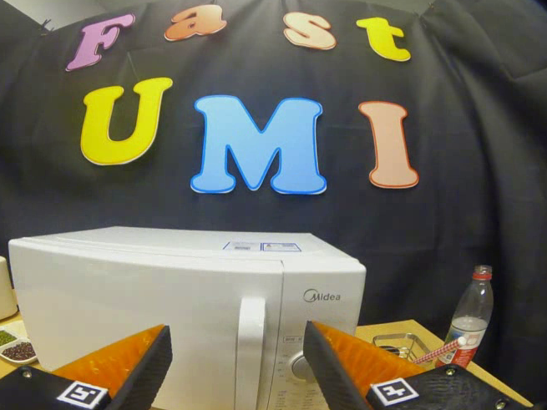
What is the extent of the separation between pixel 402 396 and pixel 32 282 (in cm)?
33.6

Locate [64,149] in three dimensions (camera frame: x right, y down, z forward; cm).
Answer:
(-63.2, -21.0, 64.8)

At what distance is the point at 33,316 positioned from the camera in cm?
19.8

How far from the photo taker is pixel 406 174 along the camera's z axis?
685 mm

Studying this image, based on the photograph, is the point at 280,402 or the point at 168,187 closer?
the point at 280,402

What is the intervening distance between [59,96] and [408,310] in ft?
4.454

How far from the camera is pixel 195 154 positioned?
0.667 metres

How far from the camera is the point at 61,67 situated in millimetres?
687

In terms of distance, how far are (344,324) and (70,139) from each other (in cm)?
88.9

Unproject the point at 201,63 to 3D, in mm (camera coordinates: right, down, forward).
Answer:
(-201, -495, 707)

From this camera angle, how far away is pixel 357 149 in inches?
27.03

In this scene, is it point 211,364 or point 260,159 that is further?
point 260,159

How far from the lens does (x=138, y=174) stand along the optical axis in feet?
2.149

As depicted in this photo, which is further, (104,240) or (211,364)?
(104,240)

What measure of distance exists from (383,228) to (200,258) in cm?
55.8

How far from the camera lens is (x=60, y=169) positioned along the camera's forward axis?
639 mm

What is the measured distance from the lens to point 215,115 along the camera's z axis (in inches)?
26.65
